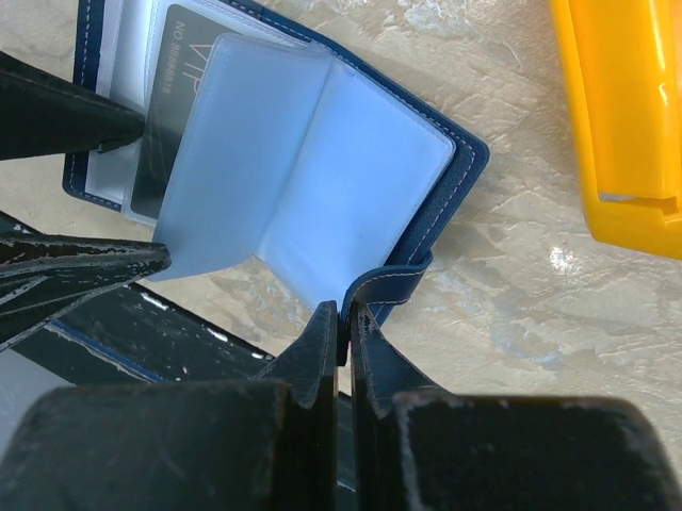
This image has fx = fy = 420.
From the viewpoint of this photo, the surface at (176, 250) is 14.9 cm away.
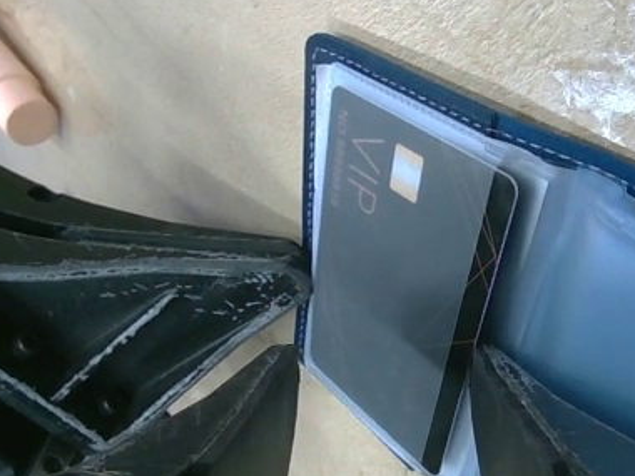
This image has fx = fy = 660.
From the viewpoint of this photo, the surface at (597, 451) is 8.0 cm away.
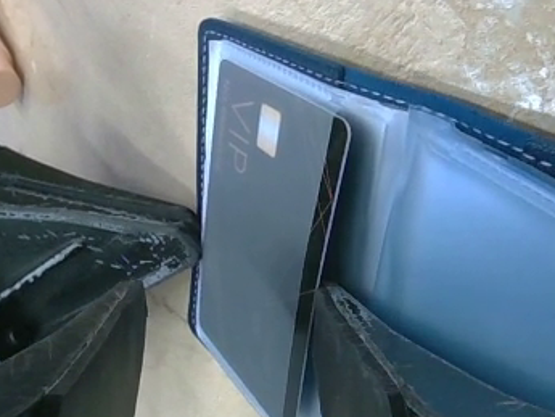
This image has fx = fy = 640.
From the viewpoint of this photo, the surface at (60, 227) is 18.7 cm away.
